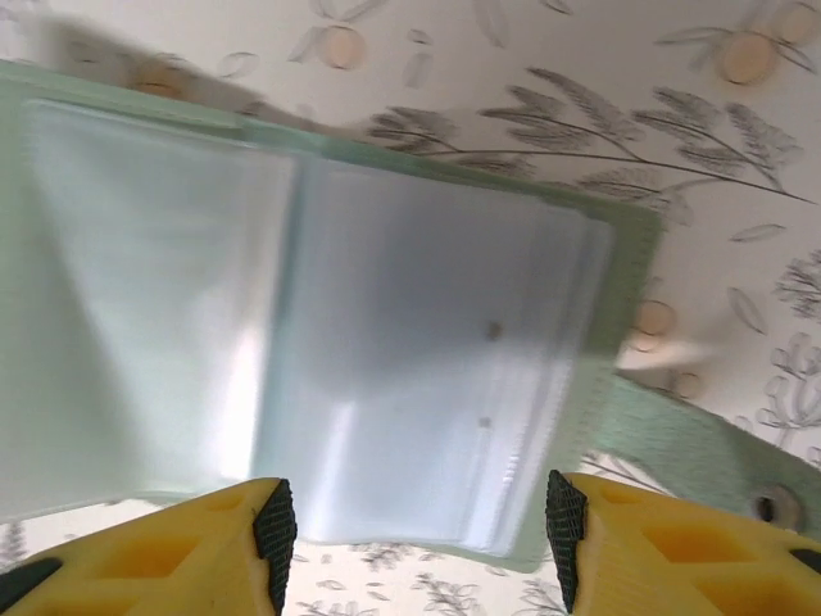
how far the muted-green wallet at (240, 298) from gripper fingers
My estimate: 7 centimetres.

